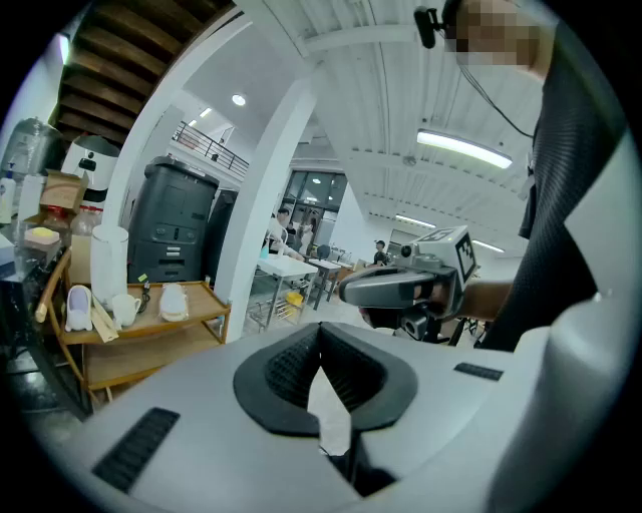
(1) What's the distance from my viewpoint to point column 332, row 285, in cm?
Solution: It's about 293.3 centimetres away.
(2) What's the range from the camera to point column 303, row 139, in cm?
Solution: I'd say 466.0 centimetres.
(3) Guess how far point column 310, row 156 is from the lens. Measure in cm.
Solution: The camera is 526.3 centimetres from point column 310, row 156.
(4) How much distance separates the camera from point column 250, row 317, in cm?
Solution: Depth: 145.9 centimetres.
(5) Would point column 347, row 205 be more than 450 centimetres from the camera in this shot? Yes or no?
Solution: Yes.
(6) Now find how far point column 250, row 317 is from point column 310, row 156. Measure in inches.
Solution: About 229.2 inches, straight-line.
